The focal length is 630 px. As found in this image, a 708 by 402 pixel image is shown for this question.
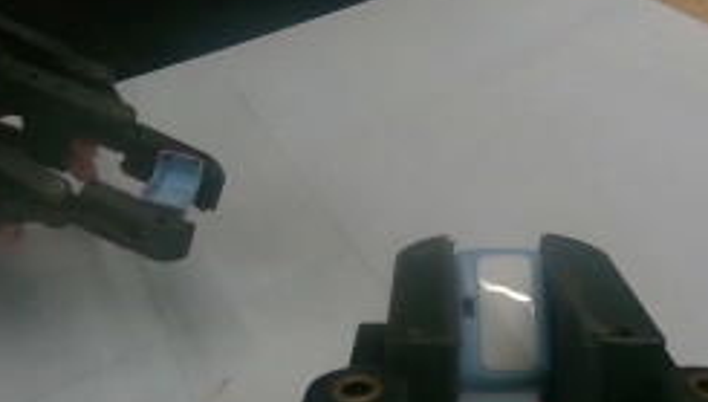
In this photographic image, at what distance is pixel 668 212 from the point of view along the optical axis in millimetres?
285

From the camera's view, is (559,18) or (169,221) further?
(559,18)

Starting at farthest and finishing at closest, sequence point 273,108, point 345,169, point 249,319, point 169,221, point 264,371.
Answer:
point 273,108, point 345,169, point 249,319, point 264,371, point 169,221

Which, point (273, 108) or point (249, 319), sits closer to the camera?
point (249, 319)

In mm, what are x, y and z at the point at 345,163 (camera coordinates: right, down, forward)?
(-3, -20, 358)

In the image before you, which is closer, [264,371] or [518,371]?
[518,371]

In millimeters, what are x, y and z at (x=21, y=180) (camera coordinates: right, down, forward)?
(-110, -6, 228)

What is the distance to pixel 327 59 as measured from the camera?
0.451 meters

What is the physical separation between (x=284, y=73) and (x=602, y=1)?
0.236m

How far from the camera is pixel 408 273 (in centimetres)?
9.1

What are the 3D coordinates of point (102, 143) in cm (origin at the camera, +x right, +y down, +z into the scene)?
(-9.8, -2.2, 26.8)

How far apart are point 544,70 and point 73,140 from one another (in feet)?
0.892

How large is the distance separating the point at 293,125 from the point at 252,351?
0.167 metres

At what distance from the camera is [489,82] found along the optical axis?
0.396m

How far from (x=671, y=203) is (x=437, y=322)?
0.256 m

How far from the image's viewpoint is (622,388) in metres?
0.069

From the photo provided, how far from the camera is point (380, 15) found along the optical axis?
1.603ft

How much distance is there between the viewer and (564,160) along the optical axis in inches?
12.91

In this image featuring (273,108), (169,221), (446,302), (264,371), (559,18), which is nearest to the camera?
(446,302)

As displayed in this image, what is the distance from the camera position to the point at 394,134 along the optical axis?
37.2 centimetres

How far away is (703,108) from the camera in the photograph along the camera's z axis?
1.118 ft

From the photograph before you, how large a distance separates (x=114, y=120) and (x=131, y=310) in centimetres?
9.2

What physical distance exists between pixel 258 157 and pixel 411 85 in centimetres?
10.9
